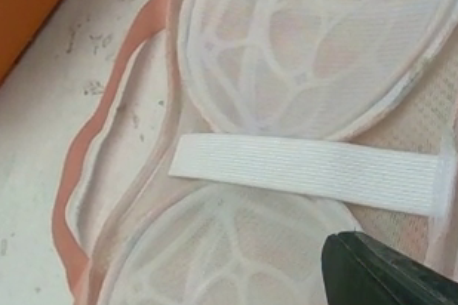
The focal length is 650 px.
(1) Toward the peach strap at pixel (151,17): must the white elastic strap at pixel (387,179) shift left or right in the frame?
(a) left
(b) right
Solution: a
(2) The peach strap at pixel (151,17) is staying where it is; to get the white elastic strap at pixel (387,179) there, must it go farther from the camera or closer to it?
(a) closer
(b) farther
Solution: b
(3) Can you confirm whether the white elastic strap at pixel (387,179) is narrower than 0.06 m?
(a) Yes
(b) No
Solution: a
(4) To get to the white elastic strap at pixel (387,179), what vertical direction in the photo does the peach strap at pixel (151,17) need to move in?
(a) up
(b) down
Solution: b
